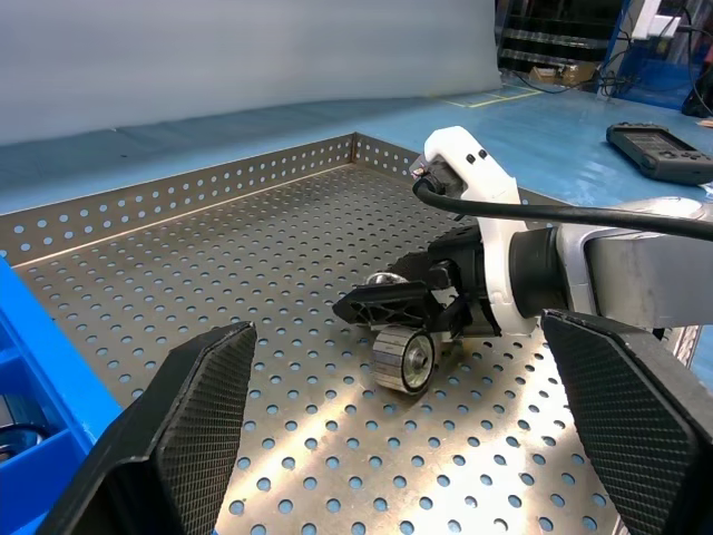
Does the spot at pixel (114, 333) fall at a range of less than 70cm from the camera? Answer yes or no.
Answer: Yes
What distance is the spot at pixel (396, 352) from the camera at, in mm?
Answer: ~256mm
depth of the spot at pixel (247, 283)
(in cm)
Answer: ~34.2cm
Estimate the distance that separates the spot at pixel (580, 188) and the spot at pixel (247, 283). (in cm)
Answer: ~48.7cm
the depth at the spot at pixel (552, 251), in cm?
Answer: ~22.1cm
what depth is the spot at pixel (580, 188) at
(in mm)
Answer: ~600mm
